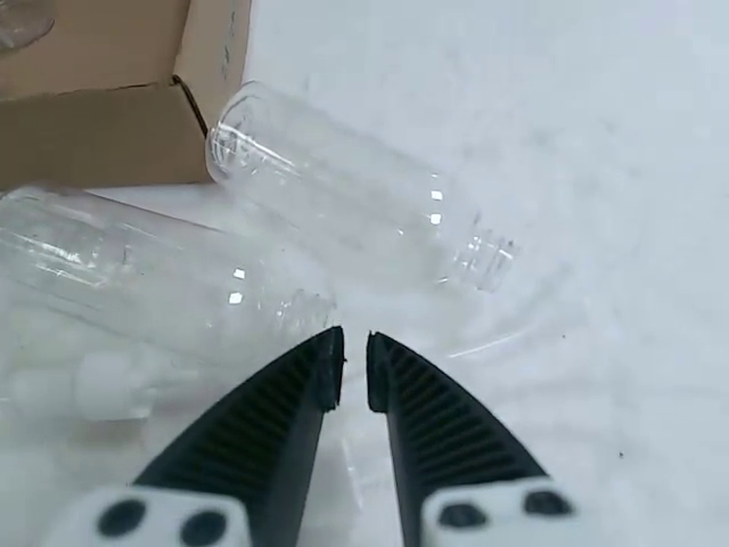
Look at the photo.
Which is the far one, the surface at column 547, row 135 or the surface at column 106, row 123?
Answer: The surface at column 547, row 135
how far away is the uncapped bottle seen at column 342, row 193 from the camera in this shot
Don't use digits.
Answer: Eight inches
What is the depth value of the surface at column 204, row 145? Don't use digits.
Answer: Seven inches
